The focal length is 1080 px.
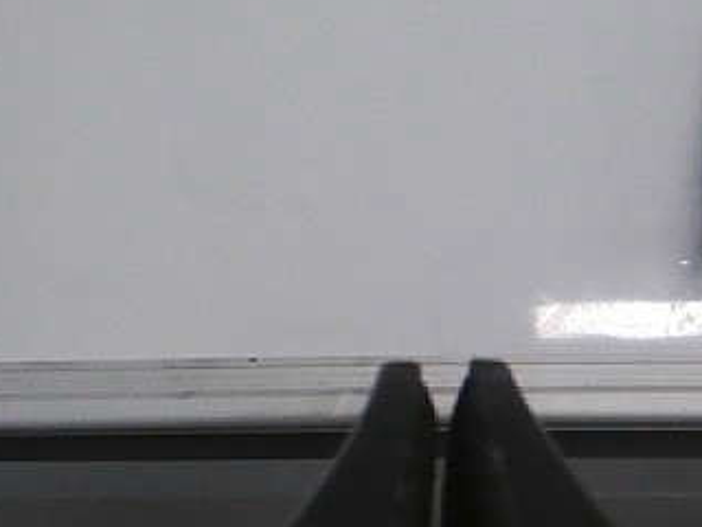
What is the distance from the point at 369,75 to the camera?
0.342 m

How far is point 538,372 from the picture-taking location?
324mm

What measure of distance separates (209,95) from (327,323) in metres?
0.082

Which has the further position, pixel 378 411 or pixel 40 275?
pixel 40 275

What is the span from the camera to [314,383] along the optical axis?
330 mm

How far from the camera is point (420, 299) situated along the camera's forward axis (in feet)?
1.089

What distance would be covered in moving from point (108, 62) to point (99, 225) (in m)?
0.053

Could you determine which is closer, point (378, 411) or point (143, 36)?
point (378, 411)

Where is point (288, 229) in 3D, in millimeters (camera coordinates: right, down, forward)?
(-19, -11, 338)

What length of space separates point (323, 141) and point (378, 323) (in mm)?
60

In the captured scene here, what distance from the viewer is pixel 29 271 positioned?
0.345 metres

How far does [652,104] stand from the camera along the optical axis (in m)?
0.331

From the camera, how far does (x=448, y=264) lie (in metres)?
0.332

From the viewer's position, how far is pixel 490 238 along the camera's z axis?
0.332 meters

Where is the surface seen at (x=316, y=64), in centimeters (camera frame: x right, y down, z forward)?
(-1.1, -6.3, 34.4)

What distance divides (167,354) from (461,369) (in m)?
0.091

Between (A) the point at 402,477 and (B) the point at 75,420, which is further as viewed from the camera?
(B) the point at 75,420

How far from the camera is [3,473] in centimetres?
35.3

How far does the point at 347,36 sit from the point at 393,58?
0.017 metres

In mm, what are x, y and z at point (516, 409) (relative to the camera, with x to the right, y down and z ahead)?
(15, 13, 100)
